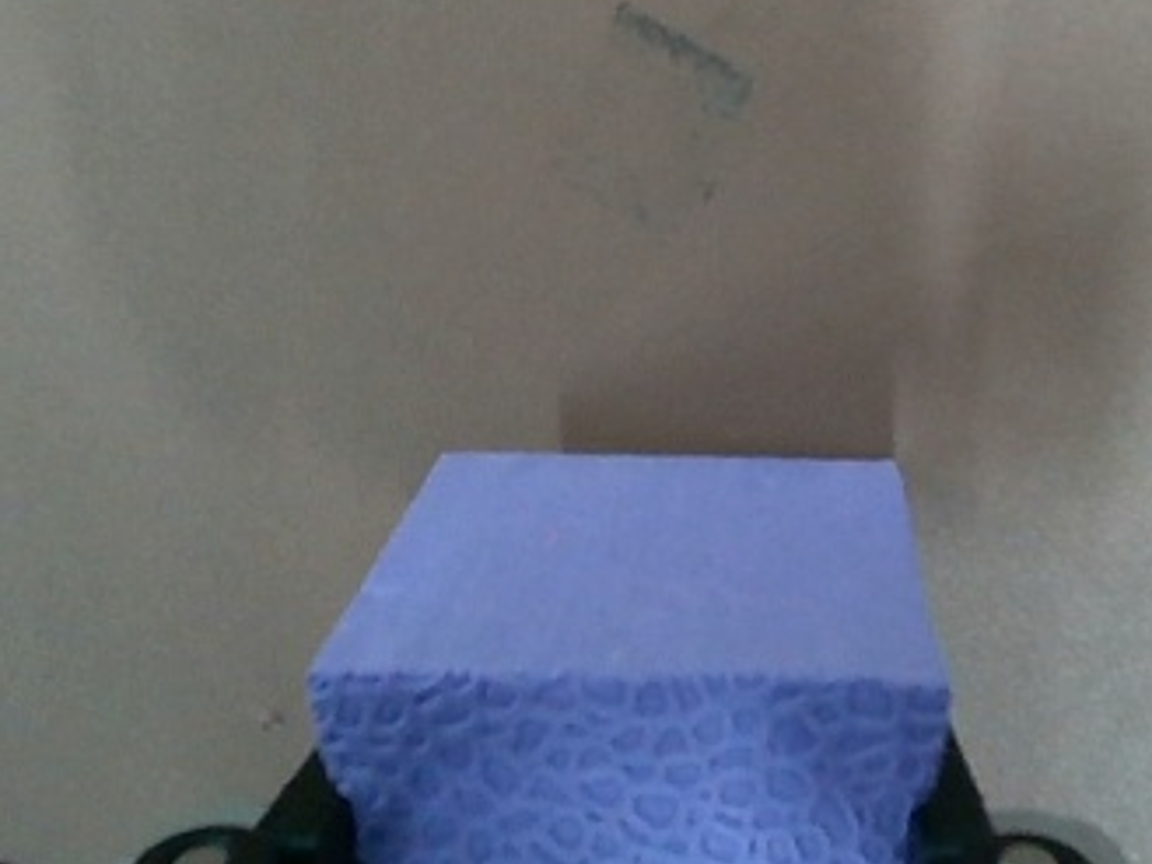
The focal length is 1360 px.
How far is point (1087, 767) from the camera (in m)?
0.182
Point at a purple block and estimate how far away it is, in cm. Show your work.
Position in the image: (635, 697)
Edge pixels: (334, 778), (933, 778)
Size in pixels = 933 - 334 = 599 px
Actual size ≈ 5.7 cm
Depth = focal length * actual size / size in pixels = 1360 * 5.7 / 599 = 12.9 cm
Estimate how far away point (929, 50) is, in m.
0.165
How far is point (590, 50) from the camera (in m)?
0.173
